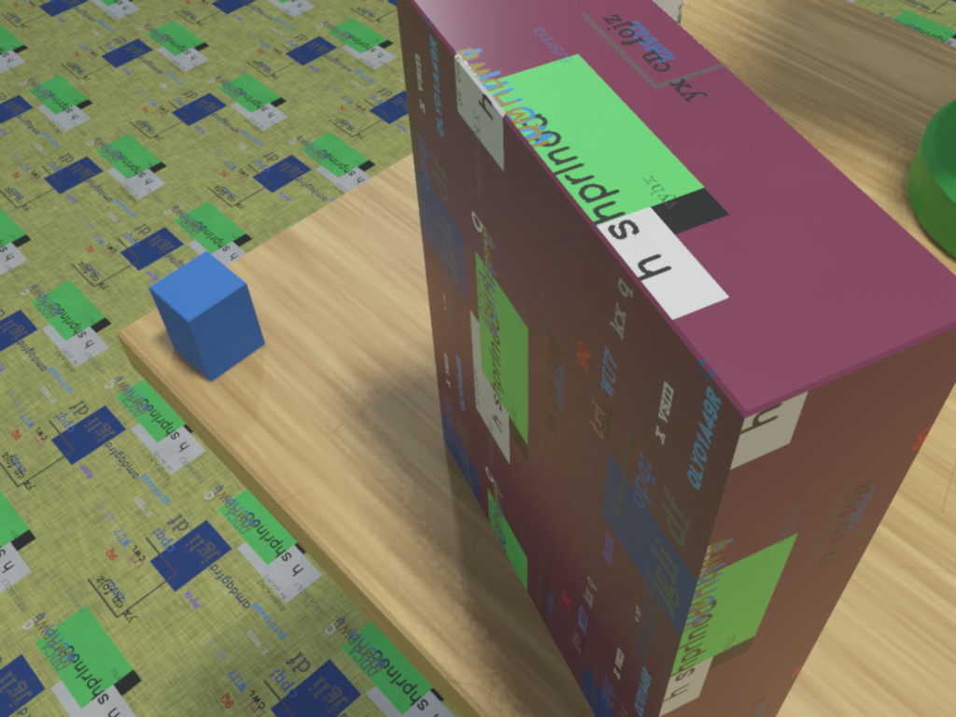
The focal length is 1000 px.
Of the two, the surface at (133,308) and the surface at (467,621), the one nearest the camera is the surface at (467,621).
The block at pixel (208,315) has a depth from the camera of 45 cm.
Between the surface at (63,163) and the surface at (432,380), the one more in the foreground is the surface at (432,380).
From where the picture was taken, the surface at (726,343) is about 19 cm away.
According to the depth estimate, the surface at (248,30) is 223 cm from the camera.
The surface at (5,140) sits 201 cm from the camera.
